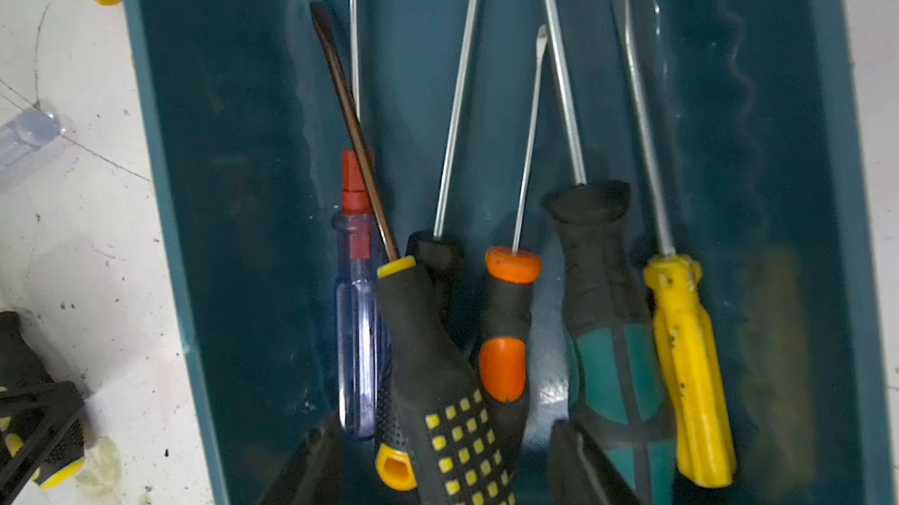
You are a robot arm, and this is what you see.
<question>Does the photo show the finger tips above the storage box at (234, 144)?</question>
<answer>No.</answer>
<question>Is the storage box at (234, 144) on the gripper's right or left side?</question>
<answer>left</answer>
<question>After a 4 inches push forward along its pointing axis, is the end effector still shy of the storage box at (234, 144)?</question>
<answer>No.</answer>
